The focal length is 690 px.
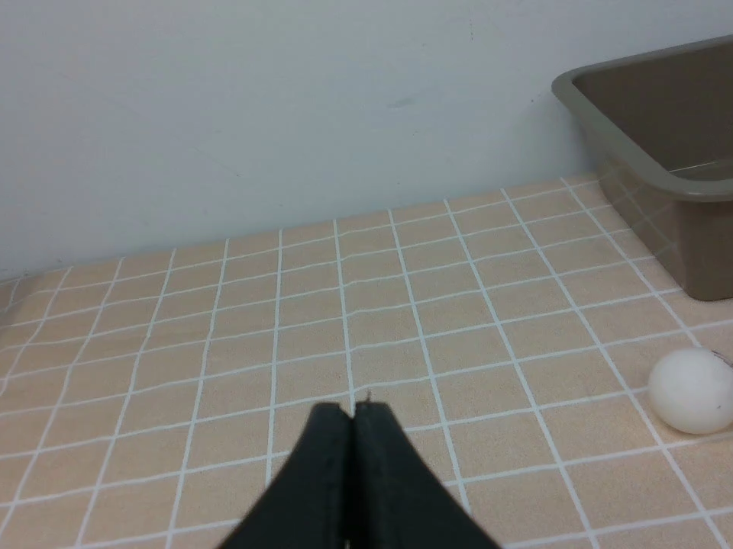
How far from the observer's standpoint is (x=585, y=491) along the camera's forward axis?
12.74 inches

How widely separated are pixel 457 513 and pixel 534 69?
52.6 centimetres

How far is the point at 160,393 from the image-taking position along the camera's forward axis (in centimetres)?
44.1

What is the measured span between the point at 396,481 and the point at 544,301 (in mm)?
381

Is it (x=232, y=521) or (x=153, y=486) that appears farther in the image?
(x=153, y=486)

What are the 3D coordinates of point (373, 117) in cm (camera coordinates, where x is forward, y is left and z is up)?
(57.2, -0.6, 13.0)

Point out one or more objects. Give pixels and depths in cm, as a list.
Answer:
- box (709, 183): 35.7 cm
- ball (694, 390): 32.1 cm

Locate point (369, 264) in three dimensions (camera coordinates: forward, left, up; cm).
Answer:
(53.2, -0.3, 0.7)

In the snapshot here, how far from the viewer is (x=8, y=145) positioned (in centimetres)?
57.2

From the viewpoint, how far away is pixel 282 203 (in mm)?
612

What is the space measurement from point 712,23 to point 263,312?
0.406m

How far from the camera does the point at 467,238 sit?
0.539 meters

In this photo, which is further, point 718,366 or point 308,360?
point 308,360

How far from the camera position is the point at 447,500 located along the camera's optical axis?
8.4 centimetres

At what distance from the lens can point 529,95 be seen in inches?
22.35

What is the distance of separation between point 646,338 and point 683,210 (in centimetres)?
7.8

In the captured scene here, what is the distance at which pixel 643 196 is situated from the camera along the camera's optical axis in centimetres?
43.4
